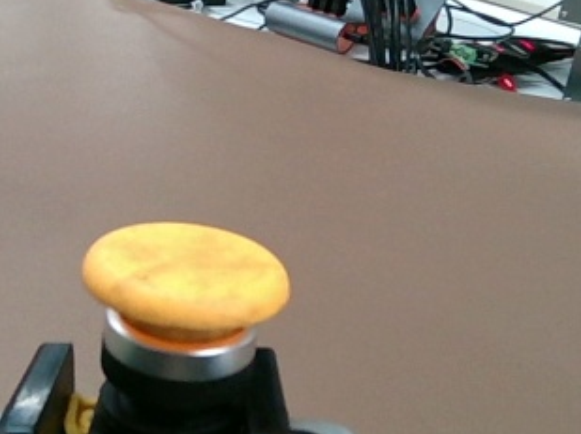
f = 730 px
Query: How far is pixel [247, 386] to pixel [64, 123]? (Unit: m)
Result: It's about 0.332 m.
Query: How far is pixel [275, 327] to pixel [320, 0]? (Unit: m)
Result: It's about 0.509 m.
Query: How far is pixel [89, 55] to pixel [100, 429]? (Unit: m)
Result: It's about 0.473 m.
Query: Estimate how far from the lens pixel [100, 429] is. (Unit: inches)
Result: Pixel [100, 429] sits about 5.4 in away.
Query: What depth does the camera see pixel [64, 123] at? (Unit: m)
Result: About 0.431 m from the camera.
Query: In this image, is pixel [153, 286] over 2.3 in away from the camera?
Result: Yes.
